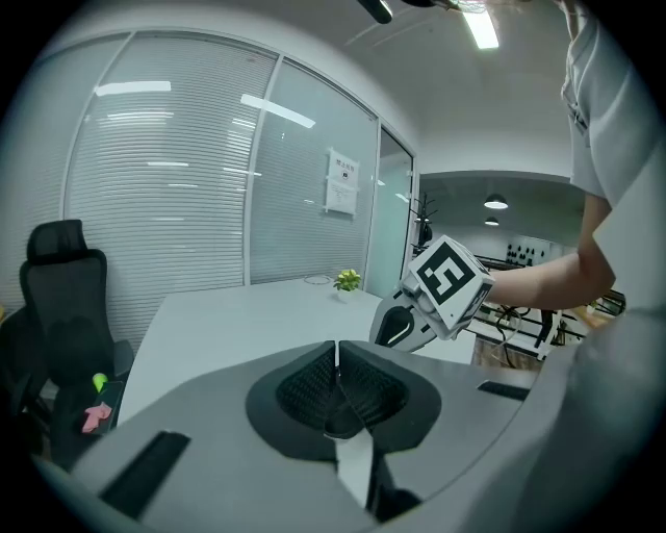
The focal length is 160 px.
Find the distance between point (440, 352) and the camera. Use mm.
409 mm or so.

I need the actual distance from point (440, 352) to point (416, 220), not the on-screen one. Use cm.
~190.6 cm

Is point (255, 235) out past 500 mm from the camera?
yep

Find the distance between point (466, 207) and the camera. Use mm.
Looks like 2230 mm.

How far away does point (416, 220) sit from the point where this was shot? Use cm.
Roughly 191.5 cm.

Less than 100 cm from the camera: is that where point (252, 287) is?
yep

